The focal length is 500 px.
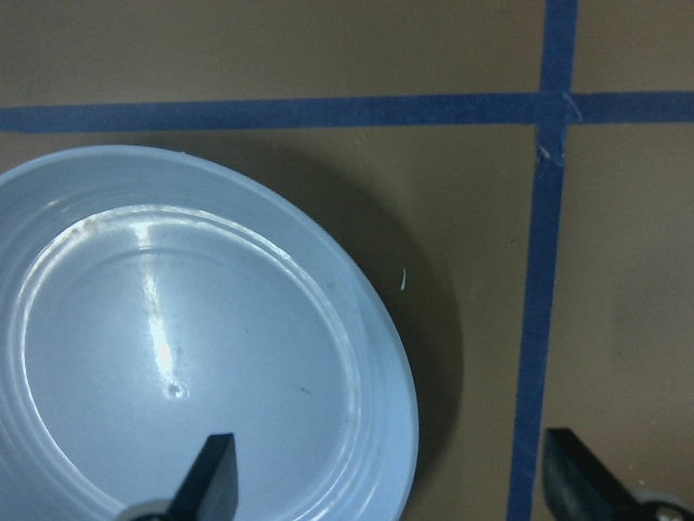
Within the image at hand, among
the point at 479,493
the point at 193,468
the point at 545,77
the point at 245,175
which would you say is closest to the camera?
the point at 193,468

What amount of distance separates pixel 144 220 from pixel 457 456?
0.504 feet

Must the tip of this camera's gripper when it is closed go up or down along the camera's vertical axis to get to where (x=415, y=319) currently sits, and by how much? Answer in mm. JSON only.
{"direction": "up", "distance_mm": 35}

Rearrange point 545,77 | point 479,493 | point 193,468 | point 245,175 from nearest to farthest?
1. point 193,468
2. point 545,77
3. point 245,175
4. point 479,493

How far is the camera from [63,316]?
0.675 feet

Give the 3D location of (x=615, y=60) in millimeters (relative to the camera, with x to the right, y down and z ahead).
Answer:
(86, -64, 162)

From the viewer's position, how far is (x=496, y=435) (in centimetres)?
20.0

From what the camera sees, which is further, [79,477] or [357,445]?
[79,477]

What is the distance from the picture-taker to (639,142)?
167mm

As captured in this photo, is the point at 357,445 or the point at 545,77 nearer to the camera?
the point at 545,77

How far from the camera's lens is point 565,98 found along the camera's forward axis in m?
0.166

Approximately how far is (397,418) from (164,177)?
11.9cm

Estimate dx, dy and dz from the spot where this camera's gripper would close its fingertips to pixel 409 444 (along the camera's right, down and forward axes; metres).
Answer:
(0.010, 0.009, 0.022)

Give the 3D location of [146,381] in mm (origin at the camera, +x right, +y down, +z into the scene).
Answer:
(-84, 50, 209)

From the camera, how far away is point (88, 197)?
0.597ft

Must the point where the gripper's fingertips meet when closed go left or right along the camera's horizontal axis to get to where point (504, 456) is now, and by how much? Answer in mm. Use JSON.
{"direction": "right", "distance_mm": 50}

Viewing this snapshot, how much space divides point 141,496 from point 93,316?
0.279 ft

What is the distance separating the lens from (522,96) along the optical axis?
168mm

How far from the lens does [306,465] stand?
208 mm

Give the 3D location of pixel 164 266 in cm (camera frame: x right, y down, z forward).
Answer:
(-7.1, 0.2, 19.5)

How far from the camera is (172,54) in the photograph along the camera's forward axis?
7.03 inches

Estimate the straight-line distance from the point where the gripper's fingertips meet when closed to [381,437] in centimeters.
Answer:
3.3

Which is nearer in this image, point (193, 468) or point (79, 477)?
point (193, 468)

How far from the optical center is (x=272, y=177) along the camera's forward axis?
0.185 m

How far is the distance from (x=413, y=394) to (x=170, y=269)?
4.05 inches

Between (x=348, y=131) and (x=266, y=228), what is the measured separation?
45 mm

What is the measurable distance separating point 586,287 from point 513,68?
0.080m
